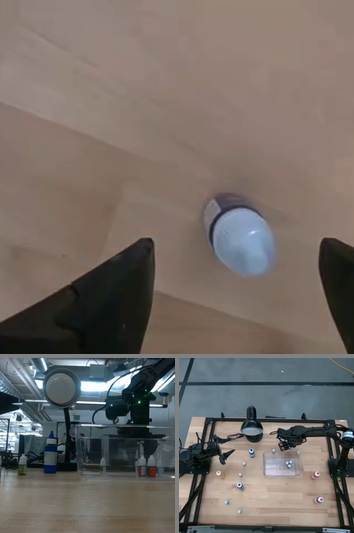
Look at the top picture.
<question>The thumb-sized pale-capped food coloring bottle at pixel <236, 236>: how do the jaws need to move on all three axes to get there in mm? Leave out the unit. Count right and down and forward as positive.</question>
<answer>(-4, -9, -3)</answer>
